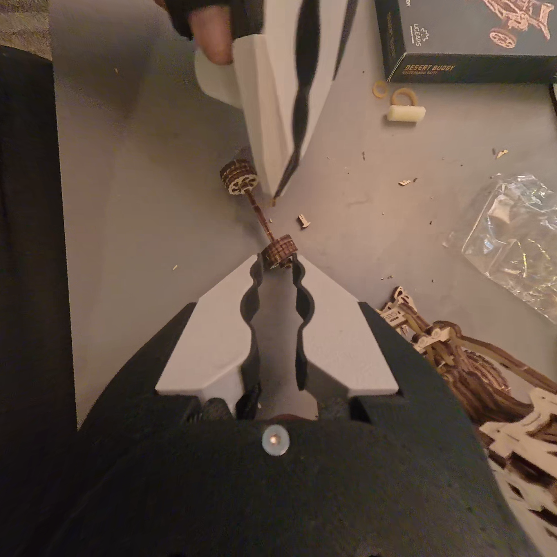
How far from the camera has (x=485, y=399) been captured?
100 mm

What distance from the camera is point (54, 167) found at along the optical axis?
151 mm

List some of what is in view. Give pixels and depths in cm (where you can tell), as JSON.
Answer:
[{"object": "white cylinder", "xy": [406, 114], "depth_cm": 17.6}, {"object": "wooden axle", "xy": [259, 215], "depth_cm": 15.0}, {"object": "buggy", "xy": [452, 361]}, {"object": "dark kit box", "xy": [467, 39], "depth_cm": 16.9}, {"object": "plastic bag", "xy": [512, 235], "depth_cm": 17.0}]

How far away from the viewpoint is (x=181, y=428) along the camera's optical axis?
5.1 cm

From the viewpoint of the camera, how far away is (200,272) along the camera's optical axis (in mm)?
153

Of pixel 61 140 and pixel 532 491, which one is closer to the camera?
pixel 532 491

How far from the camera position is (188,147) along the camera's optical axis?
0.533ft

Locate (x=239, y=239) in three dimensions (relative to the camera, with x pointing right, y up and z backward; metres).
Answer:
(-0.026, 0.026, -0.159)

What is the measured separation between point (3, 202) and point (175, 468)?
197mm

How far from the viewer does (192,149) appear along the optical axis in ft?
0.534

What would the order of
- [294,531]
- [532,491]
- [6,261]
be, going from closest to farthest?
1. [294,531]
2. [532,491]
3. [6,261]

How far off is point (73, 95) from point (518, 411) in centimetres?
30.0

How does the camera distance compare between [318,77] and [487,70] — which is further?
[487,70]

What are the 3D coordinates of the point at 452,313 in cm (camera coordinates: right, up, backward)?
(12.6, -2.5, -16.8)

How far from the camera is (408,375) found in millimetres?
67

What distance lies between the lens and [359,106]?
182 mm

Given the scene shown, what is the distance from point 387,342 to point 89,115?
224mm

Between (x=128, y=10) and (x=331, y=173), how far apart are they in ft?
0.622
